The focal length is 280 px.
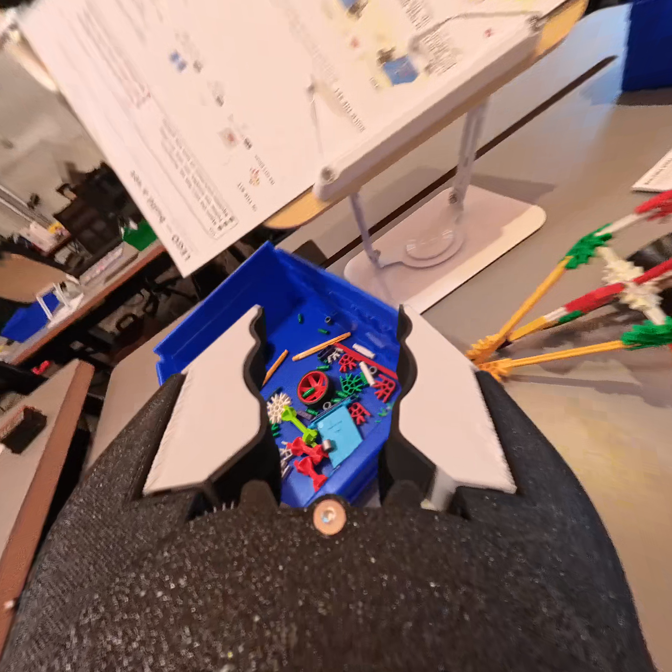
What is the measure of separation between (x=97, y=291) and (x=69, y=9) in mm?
1683

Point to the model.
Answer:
[581, 316]

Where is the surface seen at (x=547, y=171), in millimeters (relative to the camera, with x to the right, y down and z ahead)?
(276, -215, 368)

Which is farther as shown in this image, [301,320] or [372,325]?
[301,320]

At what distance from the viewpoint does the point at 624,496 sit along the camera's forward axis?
182mm

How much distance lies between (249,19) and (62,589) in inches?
14.72

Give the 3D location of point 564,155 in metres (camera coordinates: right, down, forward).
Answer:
(0.299, -0.237, 0.369)

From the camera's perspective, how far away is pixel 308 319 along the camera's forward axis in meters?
0.419

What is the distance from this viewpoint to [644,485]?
181 millimetres

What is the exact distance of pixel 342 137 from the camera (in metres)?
0.247

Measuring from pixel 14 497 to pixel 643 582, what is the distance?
2.229 ft

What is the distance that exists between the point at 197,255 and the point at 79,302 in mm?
1870

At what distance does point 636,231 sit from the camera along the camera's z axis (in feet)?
0.893

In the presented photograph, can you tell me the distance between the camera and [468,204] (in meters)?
0.396

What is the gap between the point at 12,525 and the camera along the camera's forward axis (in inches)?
14.26

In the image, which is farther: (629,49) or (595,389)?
(629,49)

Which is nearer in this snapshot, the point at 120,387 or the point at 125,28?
the point at 125,28

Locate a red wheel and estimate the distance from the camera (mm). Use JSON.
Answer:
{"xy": [313, 387], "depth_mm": 326}

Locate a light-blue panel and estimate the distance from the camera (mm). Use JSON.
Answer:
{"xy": [340, 432], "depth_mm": 287}

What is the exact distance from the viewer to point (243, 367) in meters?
0.092
